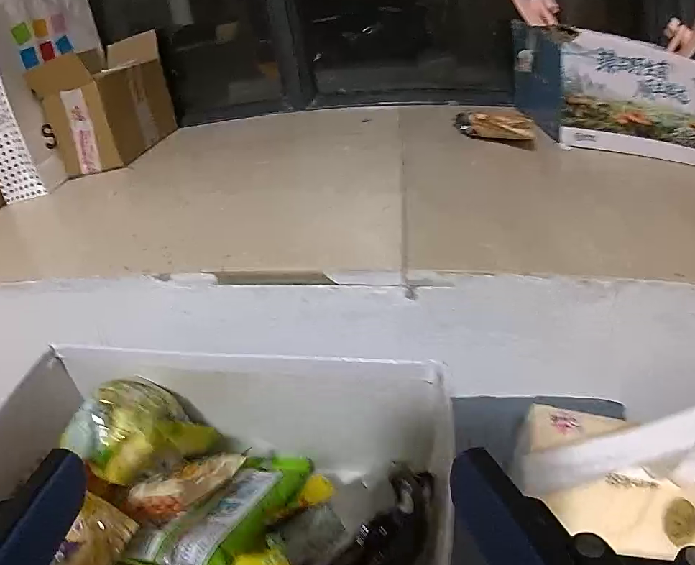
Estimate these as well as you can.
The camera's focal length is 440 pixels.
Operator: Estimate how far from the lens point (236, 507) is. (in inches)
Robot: It's 9.0 in away.
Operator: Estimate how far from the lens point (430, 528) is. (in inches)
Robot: It's 7.1 in away.
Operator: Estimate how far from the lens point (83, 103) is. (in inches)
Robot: It's 21.7 in away.
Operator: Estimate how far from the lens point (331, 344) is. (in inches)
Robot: It's 13.3 in away.
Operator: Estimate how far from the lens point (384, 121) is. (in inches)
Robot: It's 25.3 in away.
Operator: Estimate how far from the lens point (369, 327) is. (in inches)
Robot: It's 12.8 in away.
